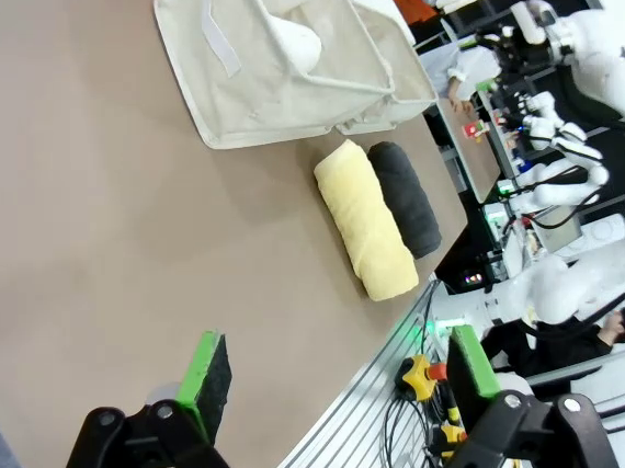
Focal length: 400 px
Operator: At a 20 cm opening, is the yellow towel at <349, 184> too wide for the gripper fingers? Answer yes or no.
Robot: no
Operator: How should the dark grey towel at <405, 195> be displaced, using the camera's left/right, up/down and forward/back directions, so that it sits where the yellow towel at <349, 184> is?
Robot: left by 10.0 cm, up by 0.3 cm, back by 13.3 cm
